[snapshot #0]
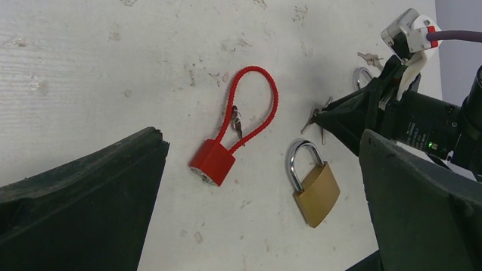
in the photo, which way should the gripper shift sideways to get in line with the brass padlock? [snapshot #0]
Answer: Right.
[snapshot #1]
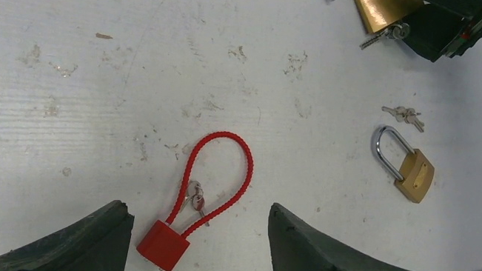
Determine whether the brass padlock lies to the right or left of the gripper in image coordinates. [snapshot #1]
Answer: Right.
